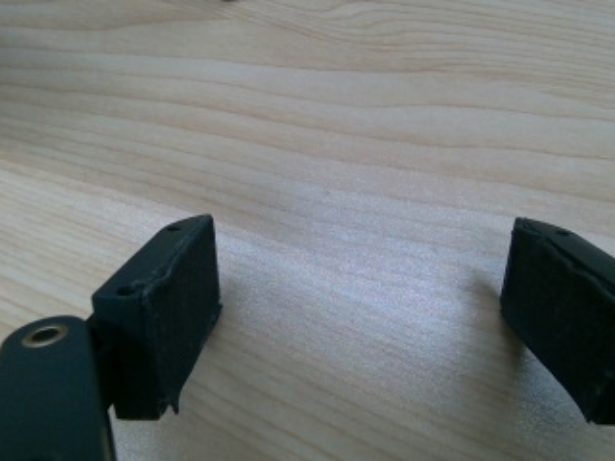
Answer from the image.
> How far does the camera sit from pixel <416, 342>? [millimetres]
It's roughly 99 mm from the lens.
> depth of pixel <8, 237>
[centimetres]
The depth is 11.7 cm.
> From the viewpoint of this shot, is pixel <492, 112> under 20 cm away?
Yes.
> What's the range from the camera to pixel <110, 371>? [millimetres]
Maybe 64 mm.
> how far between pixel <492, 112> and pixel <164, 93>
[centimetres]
Approximately 10.8 cm.
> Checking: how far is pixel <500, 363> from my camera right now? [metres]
About 0.096 m from the camera.
